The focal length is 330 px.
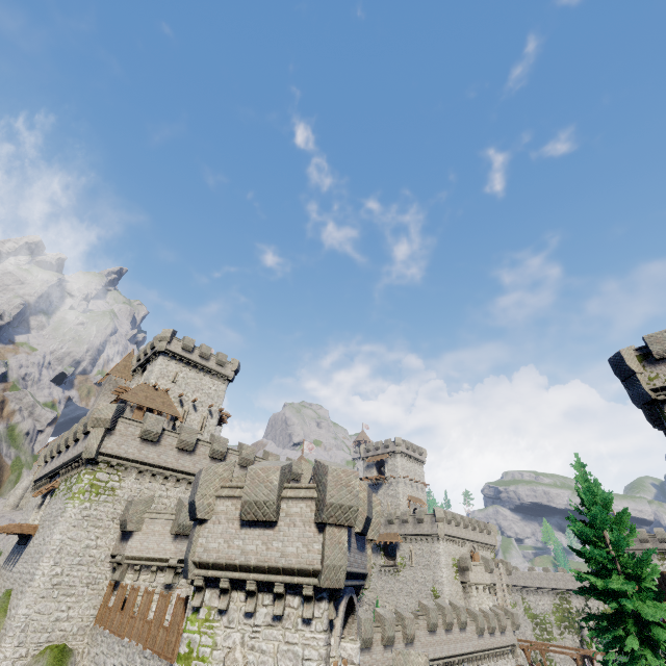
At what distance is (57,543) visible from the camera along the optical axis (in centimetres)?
2086

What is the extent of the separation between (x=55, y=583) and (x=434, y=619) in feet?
104

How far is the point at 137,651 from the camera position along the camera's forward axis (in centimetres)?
1598

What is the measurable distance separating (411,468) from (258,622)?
67735 mm

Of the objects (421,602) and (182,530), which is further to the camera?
(421,602)

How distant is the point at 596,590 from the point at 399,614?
18.0 m

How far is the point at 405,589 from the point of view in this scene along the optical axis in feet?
173

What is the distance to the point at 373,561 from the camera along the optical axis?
5850cm

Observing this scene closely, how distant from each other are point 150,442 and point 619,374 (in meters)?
35.2

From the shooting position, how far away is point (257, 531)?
11.9 m

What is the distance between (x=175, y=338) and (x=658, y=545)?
85714 millimetres

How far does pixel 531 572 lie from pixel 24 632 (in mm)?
84661

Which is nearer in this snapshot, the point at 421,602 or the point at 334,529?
the point at 334,529

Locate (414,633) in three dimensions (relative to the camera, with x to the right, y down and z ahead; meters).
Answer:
(7.30, 26.82, 29.75)

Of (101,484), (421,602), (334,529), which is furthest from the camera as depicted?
(421,602)

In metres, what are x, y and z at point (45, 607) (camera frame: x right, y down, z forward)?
(-16.81, 16.02, 19.45)

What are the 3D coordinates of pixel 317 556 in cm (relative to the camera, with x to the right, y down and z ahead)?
(-50, 738, 1102)

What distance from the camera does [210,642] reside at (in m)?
10.8

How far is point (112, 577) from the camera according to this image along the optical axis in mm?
20641

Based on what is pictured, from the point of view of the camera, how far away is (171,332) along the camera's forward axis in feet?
142

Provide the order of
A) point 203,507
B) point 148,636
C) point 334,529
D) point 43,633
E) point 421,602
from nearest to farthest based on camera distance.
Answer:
point 334,529, point 203,507, point 148,636, point 43,633, point 421,602

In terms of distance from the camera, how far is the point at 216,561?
38.1 feet

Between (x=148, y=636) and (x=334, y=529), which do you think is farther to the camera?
(x=148, y=636)
